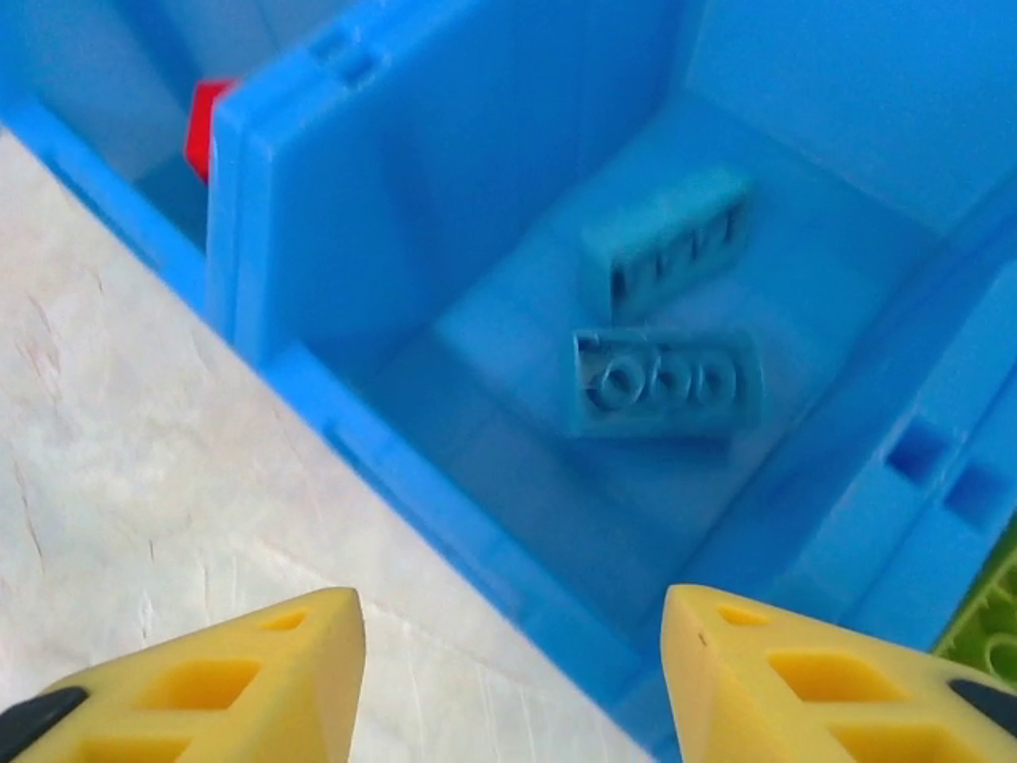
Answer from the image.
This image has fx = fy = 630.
### Scrolling through this picture from its upper end, which of the long lime green brick @ (979, 639) or the light blue rectangular plastic brick @ (684, 234) do you come across first?
The light blue rectangular plastic brick

### Sharing only one half of the picture, right or left, which half would mostly leave out the long lime green brick @ (979, 639)?
Left

### Scanning the photo from its right edge to its left, does the centre come before or after the long lime green brick @ (979, 639)?
After

### To crop the light blue rectangular plastic brick @ (684, 234) out of the photo while keeping the long lime green brick @ (979, 639), which edge should you trim from: top or bottom?
Top

